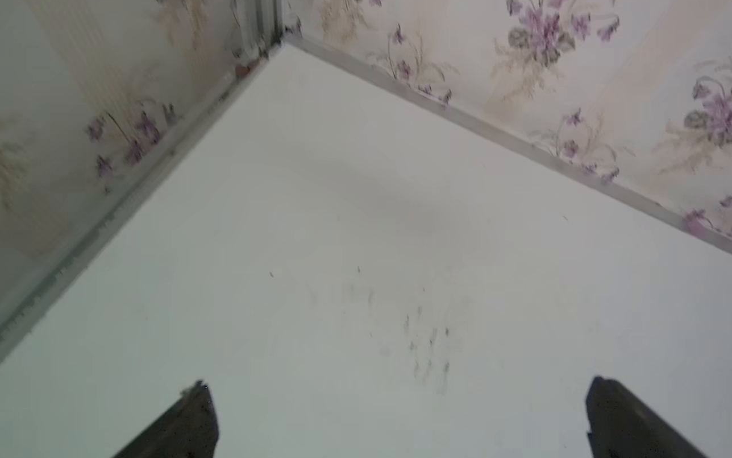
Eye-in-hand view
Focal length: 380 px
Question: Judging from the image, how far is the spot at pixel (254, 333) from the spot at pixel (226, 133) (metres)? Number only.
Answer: 0.201

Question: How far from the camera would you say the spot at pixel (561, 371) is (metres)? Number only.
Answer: 0.338

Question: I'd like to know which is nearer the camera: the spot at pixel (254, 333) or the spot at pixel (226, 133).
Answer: spot at pixel (254, 333)

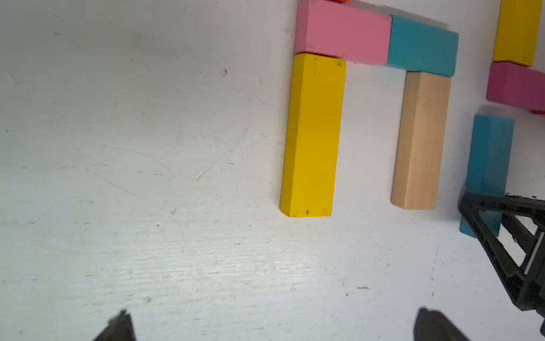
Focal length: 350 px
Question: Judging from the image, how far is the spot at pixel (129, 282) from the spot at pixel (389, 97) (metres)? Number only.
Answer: 0.190

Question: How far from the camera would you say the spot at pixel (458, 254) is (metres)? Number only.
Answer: 0.288

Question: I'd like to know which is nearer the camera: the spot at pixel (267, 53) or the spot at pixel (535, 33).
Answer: spot at pixel (267, 53)

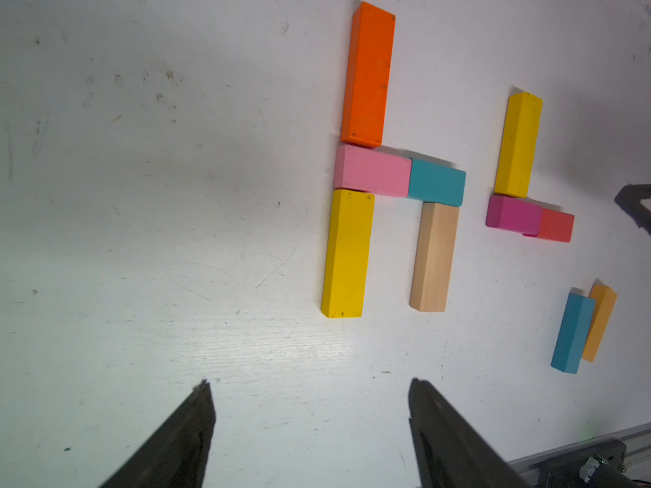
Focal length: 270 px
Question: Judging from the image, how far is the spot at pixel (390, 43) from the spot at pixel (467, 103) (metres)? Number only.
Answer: 0.096

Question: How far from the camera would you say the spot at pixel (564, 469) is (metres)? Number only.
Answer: 0.362

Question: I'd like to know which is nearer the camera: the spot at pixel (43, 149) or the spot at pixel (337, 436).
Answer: spot at pixel (43, 149)

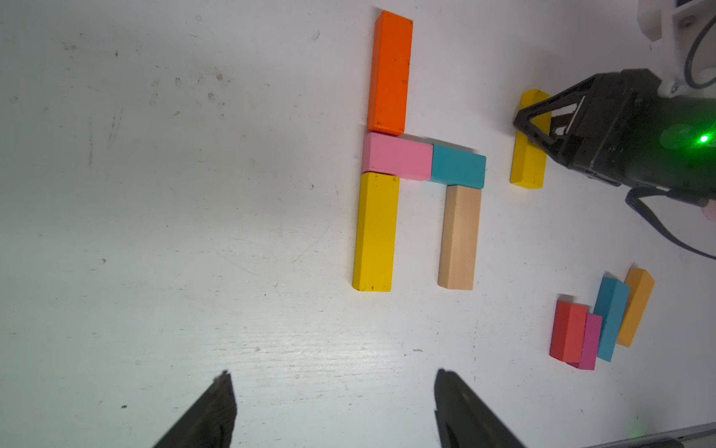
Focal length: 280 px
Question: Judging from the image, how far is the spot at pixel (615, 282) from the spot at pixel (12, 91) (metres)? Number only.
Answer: 0.557

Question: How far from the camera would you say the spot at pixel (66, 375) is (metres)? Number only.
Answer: 0.166

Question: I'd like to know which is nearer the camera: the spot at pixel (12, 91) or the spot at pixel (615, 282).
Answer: spot at pixel (12, 91)

